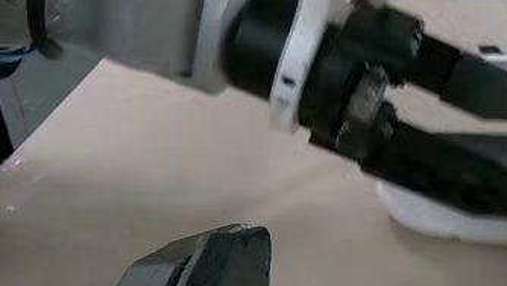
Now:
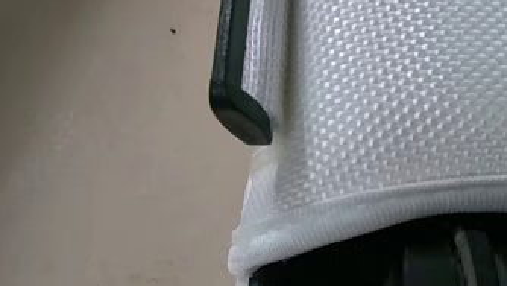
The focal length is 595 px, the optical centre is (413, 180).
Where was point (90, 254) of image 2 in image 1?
out of view
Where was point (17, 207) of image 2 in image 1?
out of view
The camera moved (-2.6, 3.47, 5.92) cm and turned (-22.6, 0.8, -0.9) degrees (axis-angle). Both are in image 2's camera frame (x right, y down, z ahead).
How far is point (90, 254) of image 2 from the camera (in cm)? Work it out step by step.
In image 1: out of view, so can't triangulate
Depth ≈ 12.4 cm
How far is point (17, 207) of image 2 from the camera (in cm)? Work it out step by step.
In image 1: out of view, so can't triangulate
Depth ≈ 12.8 cm
